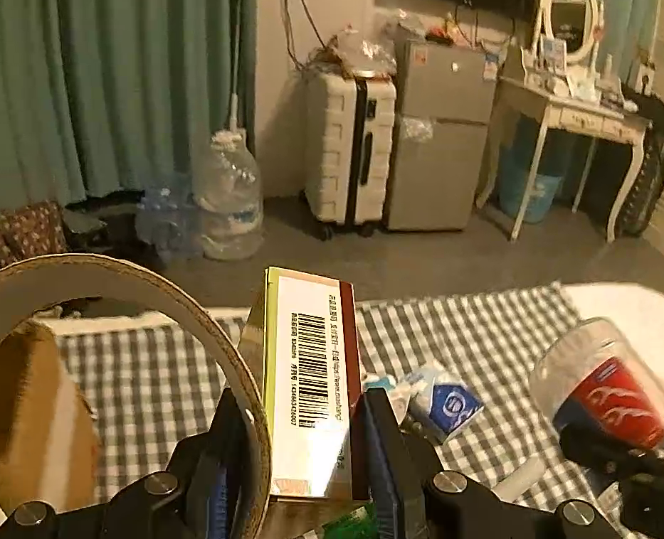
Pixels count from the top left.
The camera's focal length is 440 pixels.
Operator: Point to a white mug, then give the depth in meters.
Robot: This image doesn't seem to have a white mug in it.
Operator: Where in the image do you see the tape roll, and how far from the camera (in meters)?
Robot: (62, 407), 0.2 m
Operator: Could you estimate how far the medicine box is from the camera in meters? No need to be exact. Reply in plain English.
Robot: Somewhere near 0.1 m.
Operator: I want to know how far the point at (513, 1) is from the camera. Give it in meters. No need to be exact. Reply in plain English.
Robot: The camera is 1.6 m from the point at (513, 1).
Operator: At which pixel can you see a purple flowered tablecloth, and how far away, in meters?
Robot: I can't find the purple flowered tablecloth in this picture.
Operator: Give the pixel coordinates of the checked cloth.
Robot: (461, 330)
